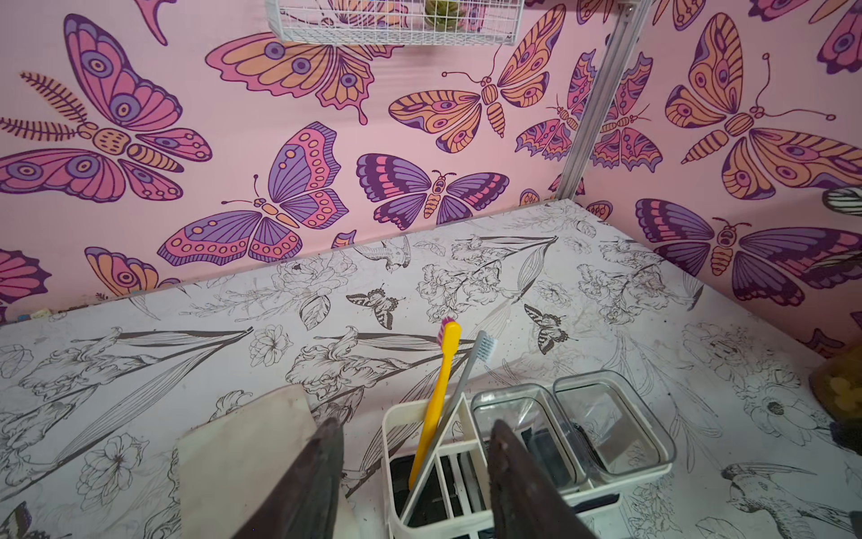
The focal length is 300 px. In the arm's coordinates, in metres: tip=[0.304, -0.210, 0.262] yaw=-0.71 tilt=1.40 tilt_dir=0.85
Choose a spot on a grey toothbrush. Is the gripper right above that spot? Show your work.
Grey toothbrush: pixel (467, 373)
Spot straight below the gripper: below the image
Offset right in the image: about 0.047 m
Offset up in the image: about 0.101 m
Image right, in the arm's axes = (cos(yaw), sin(yaw)) = (cos(-0.71), sin(-0.71)) = (0.758, -0.652)
Image up, in the arm's axes = (-sin(yaw), cos(yaw)) = (0.652, 0.758)
Move = offset right * image right + offset up * image up = 0.047 * (0.758, -0.652) + 0.101 * (0.652, 0.758) = (0.101, 0.046) m
New position = tip + move = (0.304, -0.210) + (0.101, 0.046) = (0.405, -0.164) m
Distance to move = sqrt(0.101^2 + 0.046^2) = 0.111 m
Lined up (within 0.02 m)? 0.111 >= 0.02, so no
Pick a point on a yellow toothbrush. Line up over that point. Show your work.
Yellow toothbrush: pixel (436, 397)
Spot straight below the gripper: below the image
Offset right in the image: about 0.023 m
Offset up in the image: about 0.087 m
Image right, in the arm's axes = (cos(yaw), sin(yaw)) = (cos(-0.71), sin(-0.71)) = (0.758, -0.652)
Image up, in the arm's axes = (-sin(yaw), cos(yaw)) = (0.652, 0.758)
Move = offset right * image right + offset up * image up = 0.023 * (0.758, -0.652) + 0.087 * (0.652, 0.758) = (0.074, 0.051) m
New position = tip + move = (0.304, -0.210) + (0.074, 0.051) = (0.378, -0.159) m
Distance to move = sqrt(0.074^2 + 0.051^2) = 0.090 m
Lined up already (within 0.02 m)? 0.090 >= 0.02, so no
